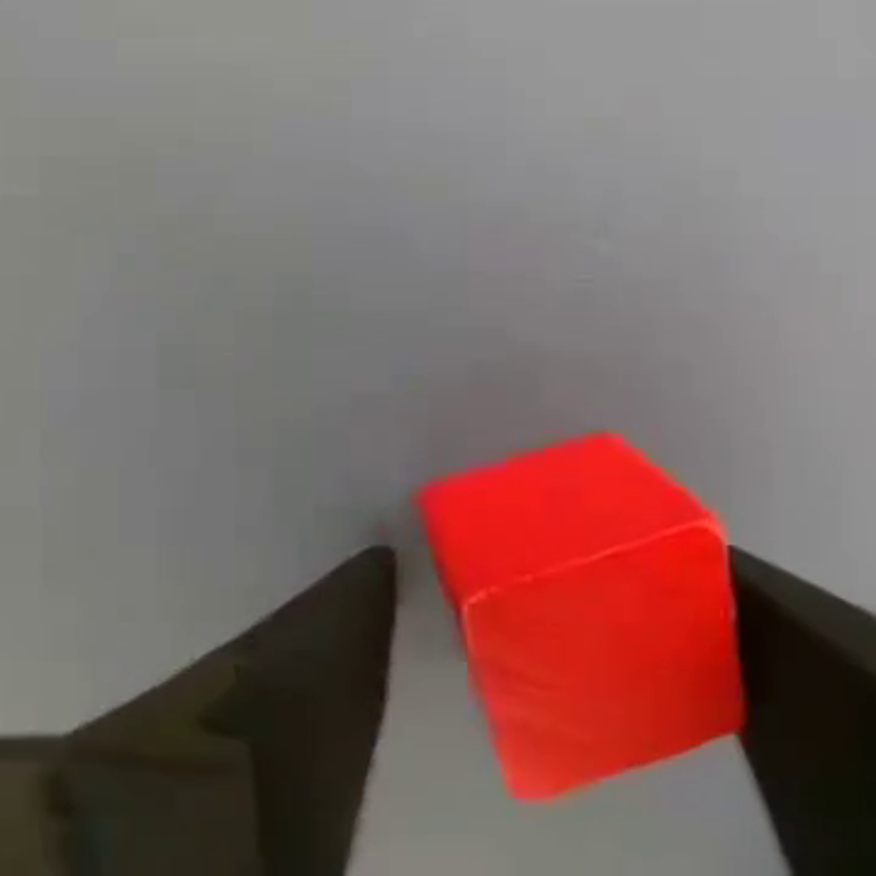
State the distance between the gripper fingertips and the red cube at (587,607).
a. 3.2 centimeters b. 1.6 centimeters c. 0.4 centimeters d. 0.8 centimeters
a
